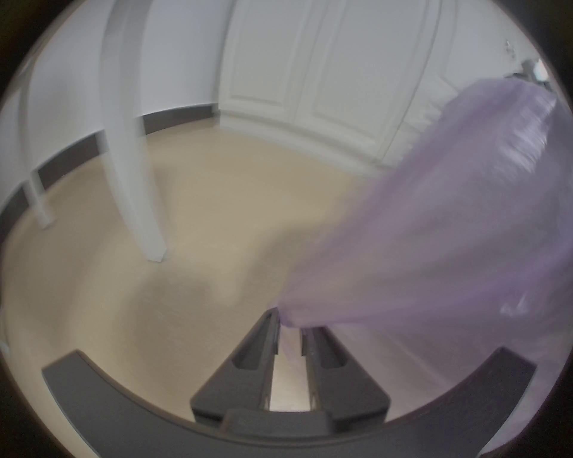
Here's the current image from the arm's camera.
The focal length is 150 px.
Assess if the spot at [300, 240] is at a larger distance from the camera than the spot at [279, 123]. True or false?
False.

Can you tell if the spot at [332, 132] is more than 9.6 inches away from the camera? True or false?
True.

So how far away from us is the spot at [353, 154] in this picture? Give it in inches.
22.3 inches.

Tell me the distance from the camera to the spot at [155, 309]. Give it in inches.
5.1 inches.

